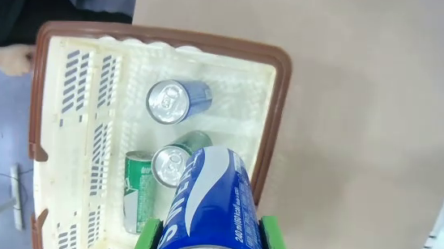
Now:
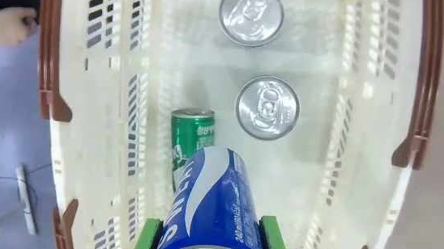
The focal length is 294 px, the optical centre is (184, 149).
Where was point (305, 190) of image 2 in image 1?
hidden
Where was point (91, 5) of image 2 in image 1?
[65, 84]
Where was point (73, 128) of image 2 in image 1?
[48, 165]
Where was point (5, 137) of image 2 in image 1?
[3, 137]
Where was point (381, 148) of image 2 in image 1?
hidden
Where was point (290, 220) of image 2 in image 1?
hidden
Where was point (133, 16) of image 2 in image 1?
[101, 83]
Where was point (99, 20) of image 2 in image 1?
[72, 93]
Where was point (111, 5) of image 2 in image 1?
[83, 79]
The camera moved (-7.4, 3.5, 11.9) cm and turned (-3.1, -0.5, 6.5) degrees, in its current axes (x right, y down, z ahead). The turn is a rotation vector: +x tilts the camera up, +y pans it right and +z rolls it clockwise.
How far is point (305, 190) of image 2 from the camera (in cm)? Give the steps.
In image 1: hidden, so can't triangulate
Estimated depth ≈ 36.1 cm
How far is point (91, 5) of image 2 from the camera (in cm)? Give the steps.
In image 1: (65, 84)
Lens distortion: too large to triangulate
Estimated depth ≈ 20.6 cm
